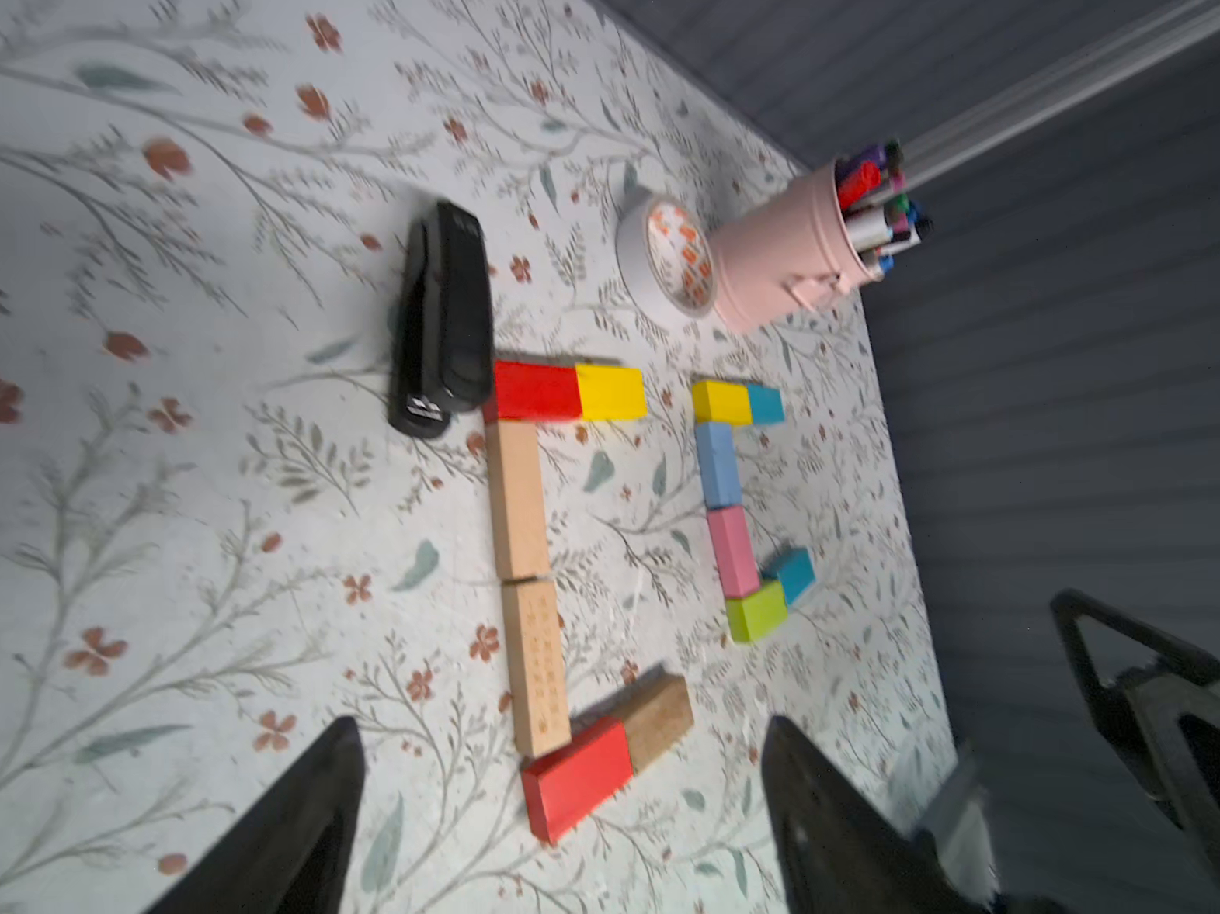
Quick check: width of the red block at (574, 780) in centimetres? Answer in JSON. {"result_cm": 3.5}
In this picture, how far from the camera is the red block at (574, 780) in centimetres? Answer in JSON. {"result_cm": 25.6}
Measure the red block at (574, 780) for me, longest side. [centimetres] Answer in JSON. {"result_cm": 6.1}
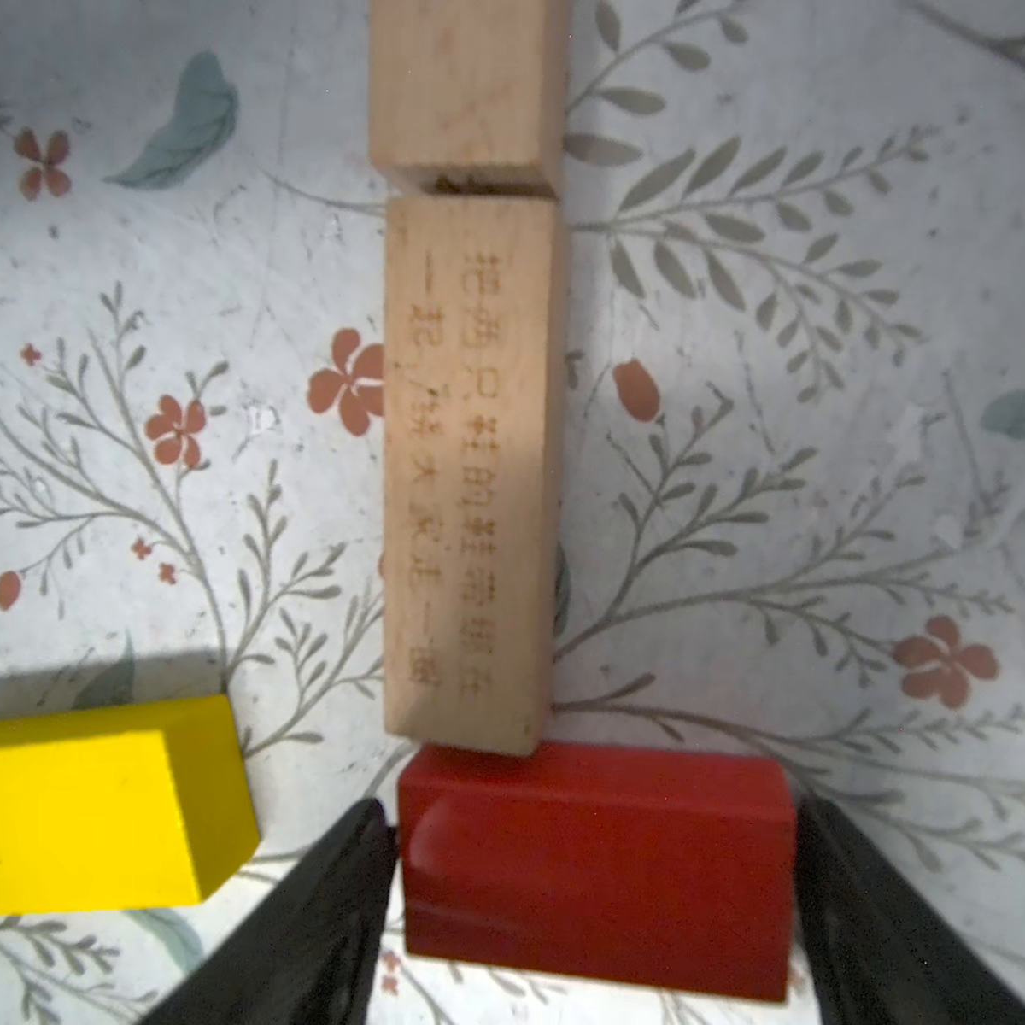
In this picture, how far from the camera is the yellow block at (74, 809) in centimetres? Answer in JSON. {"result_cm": 9.9}
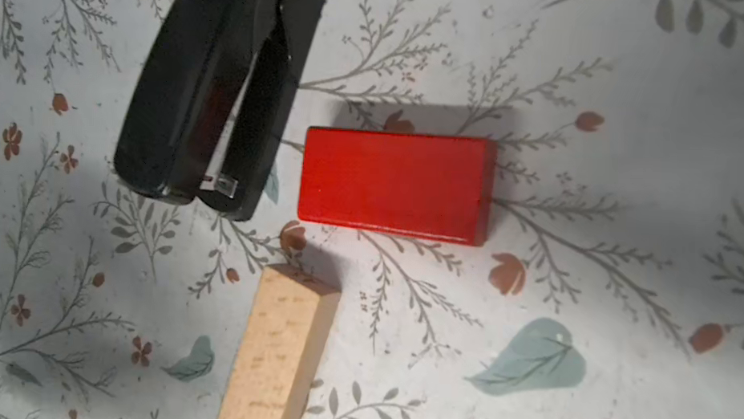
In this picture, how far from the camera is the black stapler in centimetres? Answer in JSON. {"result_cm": 16.3}
